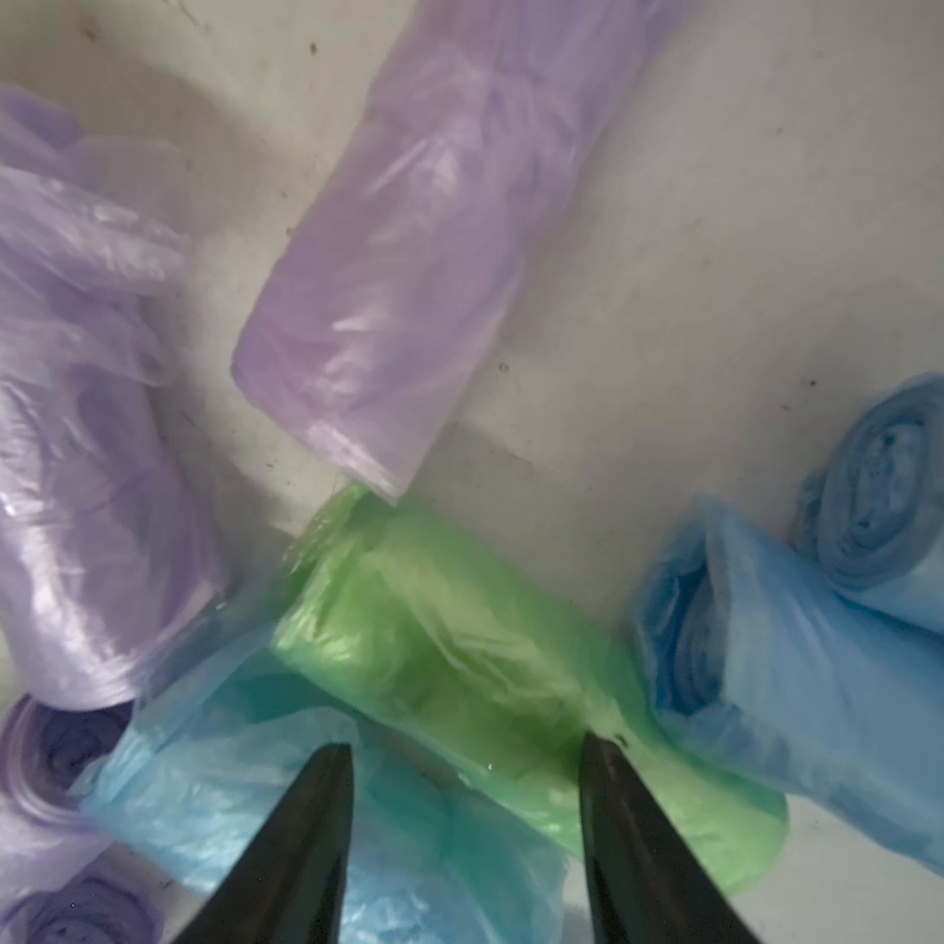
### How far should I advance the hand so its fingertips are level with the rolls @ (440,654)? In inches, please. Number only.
0.4

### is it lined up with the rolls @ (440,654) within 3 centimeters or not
Yes

